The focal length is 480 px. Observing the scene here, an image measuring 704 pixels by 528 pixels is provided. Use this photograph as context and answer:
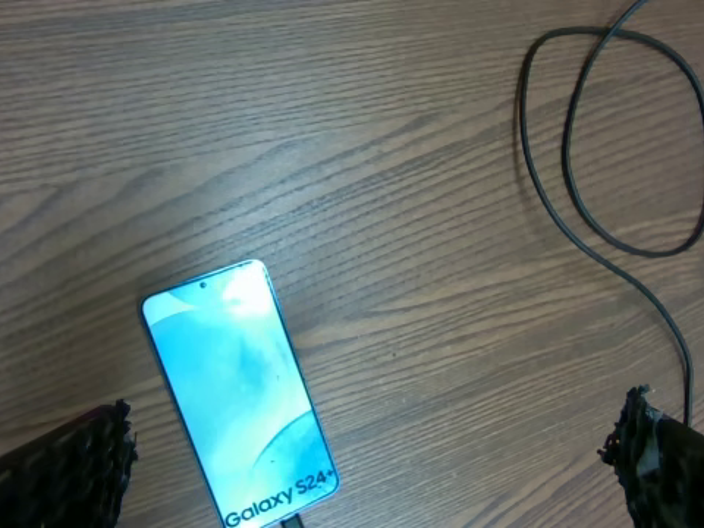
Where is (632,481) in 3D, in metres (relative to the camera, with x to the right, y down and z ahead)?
(0.053, 0.041, 0.089)

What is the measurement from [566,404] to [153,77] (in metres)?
0.370

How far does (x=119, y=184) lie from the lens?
274 mm

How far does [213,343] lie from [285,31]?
7.88 inches

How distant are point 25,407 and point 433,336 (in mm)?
248

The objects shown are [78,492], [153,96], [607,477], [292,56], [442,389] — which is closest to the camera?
[78,492]

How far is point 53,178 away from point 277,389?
0.175 metres

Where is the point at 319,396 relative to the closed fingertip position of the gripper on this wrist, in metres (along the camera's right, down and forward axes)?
(-0.022, 0.052, 0.214)

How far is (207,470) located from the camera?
0.281 meters

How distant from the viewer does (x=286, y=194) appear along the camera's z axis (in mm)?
303

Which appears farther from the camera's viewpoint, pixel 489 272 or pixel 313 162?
pixel 489 272

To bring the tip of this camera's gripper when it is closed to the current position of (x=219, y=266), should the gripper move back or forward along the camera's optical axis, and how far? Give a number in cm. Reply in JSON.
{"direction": "forward", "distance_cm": 19.5}

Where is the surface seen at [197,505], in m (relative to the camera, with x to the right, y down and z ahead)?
(-0.093, 0.145, 0.286)

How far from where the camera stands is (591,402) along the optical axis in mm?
376

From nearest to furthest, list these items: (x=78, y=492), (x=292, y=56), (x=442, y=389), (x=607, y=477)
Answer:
(x=78, y=492)
(x=292, y=56)
(x=442, y=389)
(x=607, y=477)

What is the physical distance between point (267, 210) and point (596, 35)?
0.993 feet

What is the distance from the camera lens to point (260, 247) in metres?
0.298

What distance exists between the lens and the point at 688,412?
1.327ft

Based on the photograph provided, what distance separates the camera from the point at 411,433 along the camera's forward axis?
329mm

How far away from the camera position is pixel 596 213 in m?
0.377

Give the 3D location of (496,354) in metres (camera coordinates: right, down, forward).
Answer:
(0.106, 0.066, 0.349)

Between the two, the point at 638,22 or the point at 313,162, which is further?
the point at 638,22

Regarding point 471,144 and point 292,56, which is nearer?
point 292,56

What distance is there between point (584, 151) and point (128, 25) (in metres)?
0.333

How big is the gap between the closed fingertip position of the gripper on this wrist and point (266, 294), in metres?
0.202

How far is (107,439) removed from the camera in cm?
8.6

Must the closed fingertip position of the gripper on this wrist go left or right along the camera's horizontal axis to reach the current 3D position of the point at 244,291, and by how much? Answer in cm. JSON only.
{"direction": "left", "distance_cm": 6.5}
